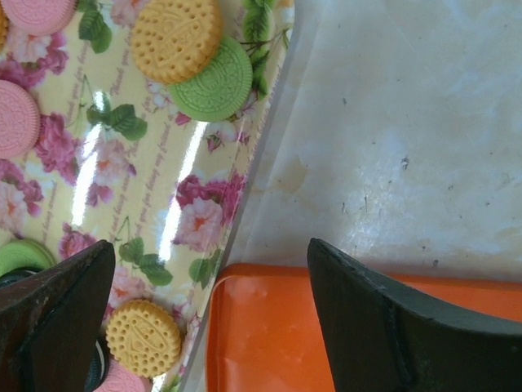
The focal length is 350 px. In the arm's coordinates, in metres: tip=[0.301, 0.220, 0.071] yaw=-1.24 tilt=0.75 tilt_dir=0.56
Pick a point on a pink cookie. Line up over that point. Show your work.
Pink cookie: at (0, 108)
Spot straight below the gripper: (228, 225)
Gap right in the picture ~ -0.134 m
Gap up in the picture ~ 0.063 m
Picture right, in the arm's axes = (cos(yaw), sin(yaw)) = (cos(-1.24), sin(-1.24)) = (0.325, -0.946)
Picture up, in the arm's axes = (-sin(yaw), cos(yaw)) = (0.946, 0.325)
Move = gap right * picture right + gap up * picture up = -0.134 * (0.325, -0.946) + 0.063 * (0.946, 0.325) = (0.016, 0.147) m
Goal = tip + move = (0.301, 0.220) + (0.016, 0.147) = (0.317, 0.367) m
Length of the move = sqrt(0.016**2 + 0.147**2) = 0.148 m
Lined up before the move (within 0.02 m)? 0.148 >= 0.02, so no
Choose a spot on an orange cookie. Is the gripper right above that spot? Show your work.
Orange cookie: at (178, 28)
Spot straight below the gripper: (228, 225)
Gap right in the picture ~ -0.023 m
Gap up in the picture ~ 0.098 m
Picture right, in the arm's axes = (cos(yaw), sin(yaw)) = (cos(-1.24), sin(-1.24)) = (0.325, -0.946)
Picture up, in the arm's axes = (-sin(yaw), cos(yaw)) = (0.946, 0.325)
Move = gap right * picture right + gap up * picture up = -0.023 * (0.325, -0.946) + 0.098 * (0.946, 0.325) = (0.085, 0.054) m
Goal = tip + move = (0.301, 0.220) + (0.085, 0.054) = (0.386, 0.274) m
Length of the move = sqrt(0.085**2 + 0.054**2) = 0.101 m
Lined up (within 0.02 m)? 0.101 >= 0.02, so no
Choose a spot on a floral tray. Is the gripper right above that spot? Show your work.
Floral tray: at (130, 175)
Spot straight below the gripper: (228, 225)
Gap right in the picture ~ -0.060 m
Gap up in the picture ~ 0.025 m
Picture right, in the arm's axes = (cos(yaw), sin(yaw)) = (cos(-1.24), sin(-1.24)) = (0.325, -0.946)
Picture up, in the arm's axes = (-sin(yaw), cos(yaw)) = (0.946, 0.325)
Move = gap right * picture right + gap up * picture up = -0.060 * (0.325, -0.946) + 0.025 * (0.946, 0.325) = (0.004, 0.065) m
Goal = tip + move = (0.301, 0.220) + (0.004, 0.065) = (0.305, 0.285) m
Length of the move = sqrt(0.004**2 + 0.065**2) = 0.065 m
Lined up (within 0.02 m)? 0.065 >= 0.02, so no
